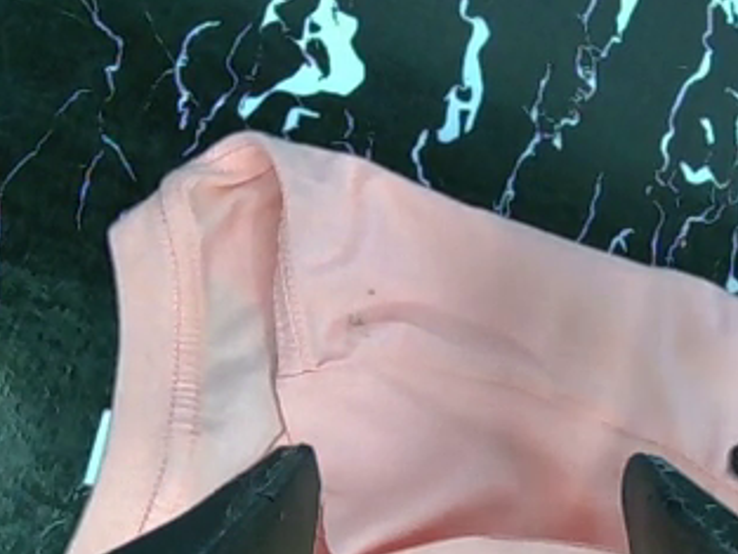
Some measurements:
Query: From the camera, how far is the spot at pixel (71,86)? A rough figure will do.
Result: That's 32cm.
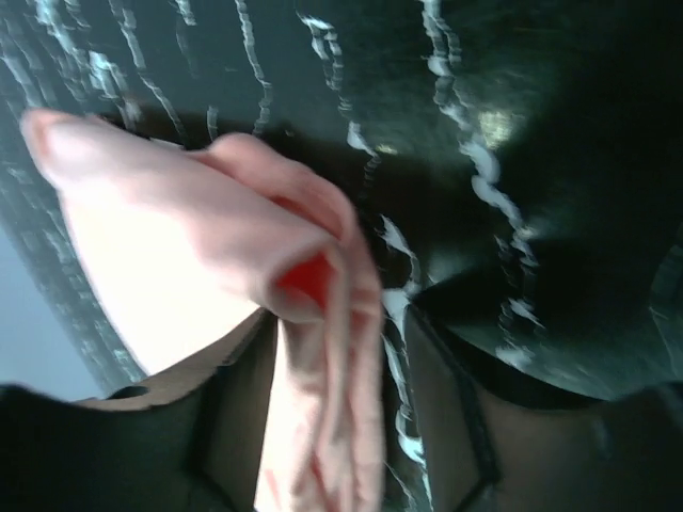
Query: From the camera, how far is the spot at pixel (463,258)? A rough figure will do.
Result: That's 13cm.
